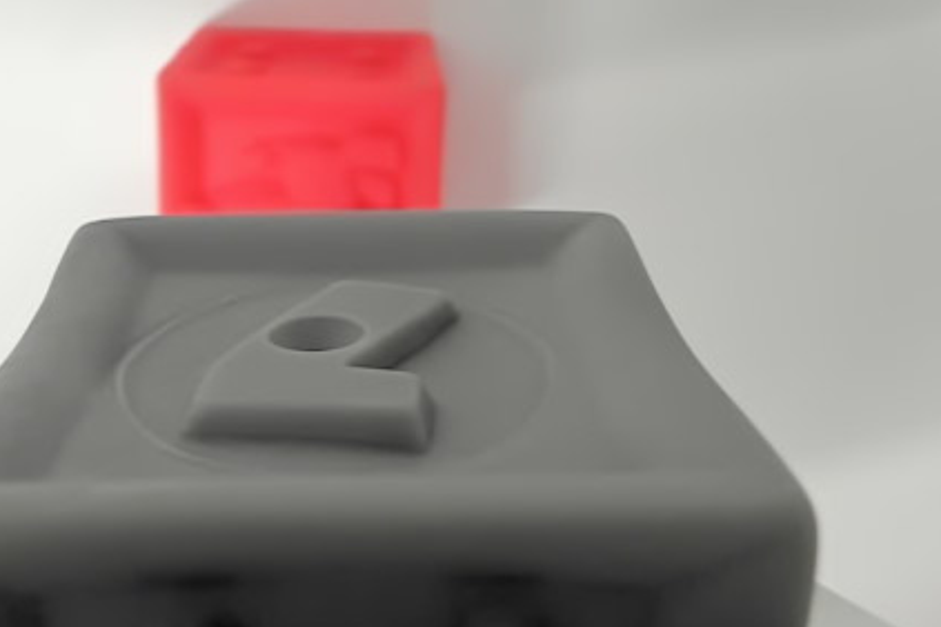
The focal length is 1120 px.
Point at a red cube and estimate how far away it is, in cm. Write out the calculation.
Location: (283, 118)
Opposite edges: (161, 120), (443, 120)
Span in the image = 443 - 161 = 282 px
True span ≈ 5.3 cm
Depth = focal length · true span / span in the image = 1120 · 5.3 / 282 = 21.0 cm
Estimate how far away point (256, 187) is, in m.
0.217
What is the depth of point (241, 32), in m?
0.256
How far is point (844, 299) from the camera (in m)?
0.275
